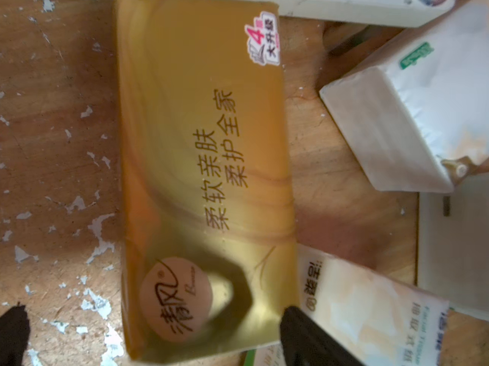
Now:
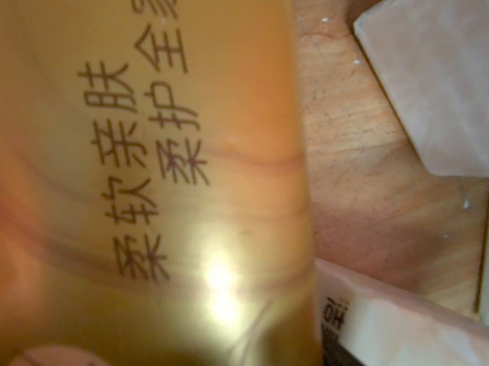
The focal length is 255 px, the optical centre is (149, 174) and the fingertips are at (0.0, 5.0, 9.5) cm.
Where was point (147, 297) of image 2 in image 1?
[218, 237]
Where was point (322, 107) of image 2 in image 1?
[301, 145]
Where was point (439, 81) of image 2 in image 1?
[372, 131]
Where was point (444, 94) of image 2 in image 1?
[376, 139]
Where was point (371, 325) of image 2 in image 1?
[334, 273]
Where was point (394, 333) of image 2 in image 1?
[347, 278]
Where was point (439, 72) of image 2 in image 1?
[372, 125]
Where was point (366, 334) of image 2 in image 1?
[332, 278]
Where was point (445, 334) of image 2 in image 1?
[377, 279]
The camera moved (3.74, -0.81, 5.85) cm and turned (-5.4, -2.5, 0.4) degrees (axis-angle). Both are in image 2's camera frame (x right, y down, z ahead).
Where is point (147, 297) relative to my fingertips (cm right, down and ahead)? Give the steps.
Match in image 1: (218, 237)
Lens distortion: small
With the camera's turn undone = (218, 237) rotated by (5.4, 2.5, -0.4) degrees = (229, 212)
Disparity in y = 212 − 297 = -85 px
Pixels from centre = 212 − 174 = 38 px
Depth = (focal length × move down − pixels from centre × move ahead) / disparity = (255 × (-0.81) − 38 × 5.85) / (-85) = (-206.55 − 222.3) / (-85) = -428.85 / (-85) = 5.0 cm
Right of the camera = (x − centre x) × depth / focal length = (147 − 149) × 5.0 / 255 = 0.0 cm
Down from the camera = (y − centre y) × depth / focal length = (297 − 174) × 5.0 / 255 = 2.4 cm
Offset = (right, down, depth) − fingertips = (0.0, 2.4, 5.0) − (0.0, 5.0, 9.5) = (0.0, -2.6, -4.5) cm
Would the fingertips close on that exact spot? no
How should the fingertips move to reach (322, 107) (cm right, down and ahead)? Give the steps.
Match in image 1: (301, 145)
Lens distortion: small, but non-square pixels can throw off triangulation
Depth ≈ 13.7 cm
Right of the camera ≈ 9.3 cm
Down from the camera ≈ -3.4 cm
Offset = (right, down, depth) − fingertips = (9.3, -3.4, 13.7) − (0.0, 5.0, 9.5) = (9.3, -8.4, 4.2) cm
Would the fingertips close on that exact spot? no
